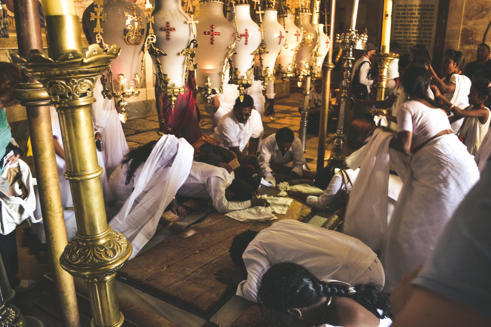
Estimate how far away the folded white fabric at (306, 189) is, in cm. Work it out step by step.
Edges: (290, 185), (322, 193)
Actual size ≈ 37.2 cm
Size in pixels = √((322 - 290)² + (193 - 185)²) = 33 px
Focal length ≈ 360 px
Distance = focal length × actual size / size in pixels = 360 × 37.2 / 33 = 405.8 cm
